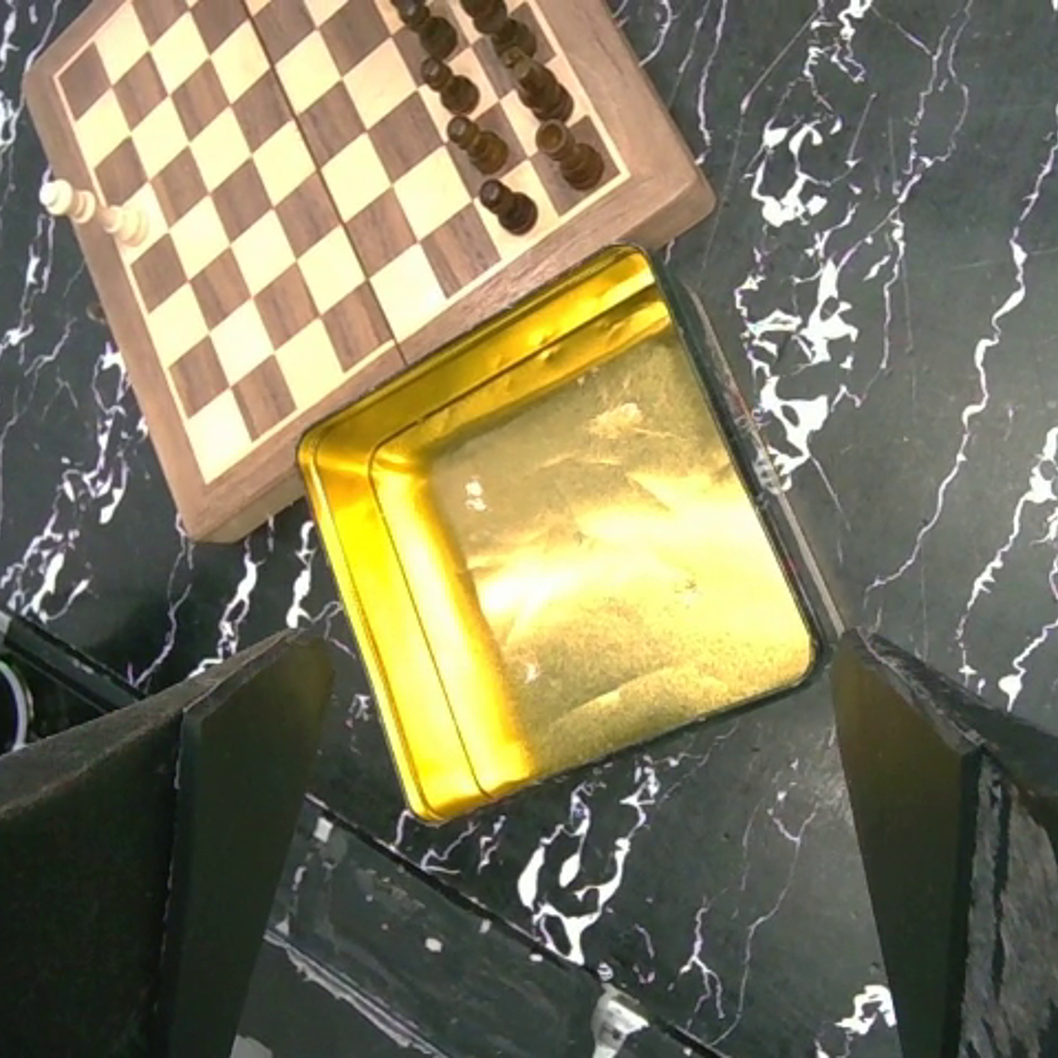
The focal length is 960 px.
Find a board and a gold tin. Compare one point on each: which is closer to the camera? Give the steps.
Board: pixel (241, 120), depth ≈ 44.9 cm
Gold tin: pixel (565, 589), depth ≈ 40.1 cm
Depths: 40.1 < 44.9
Closer to the camera: gold tin
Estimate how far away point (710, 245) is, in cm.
38.4
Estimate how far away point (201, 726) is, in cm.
10.5
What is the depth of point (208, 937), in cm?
10.8
